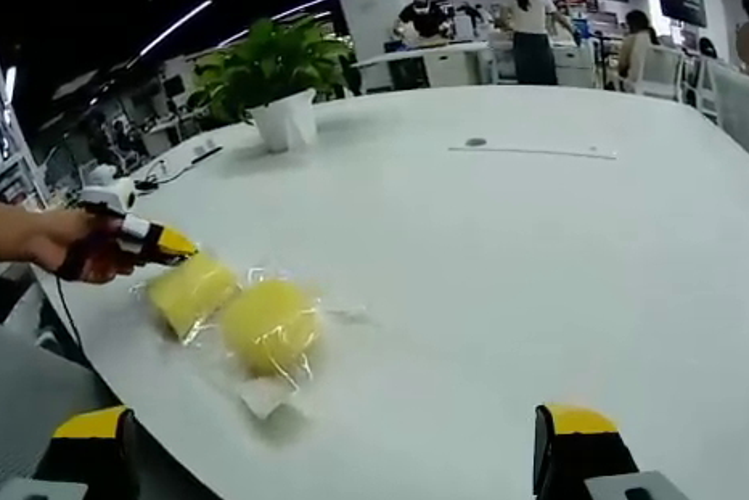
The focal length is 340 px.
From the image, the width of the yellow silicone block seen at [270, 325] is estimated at eight centimetres.
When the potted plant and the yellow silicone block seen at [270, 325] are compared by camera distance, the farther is the potted plant.
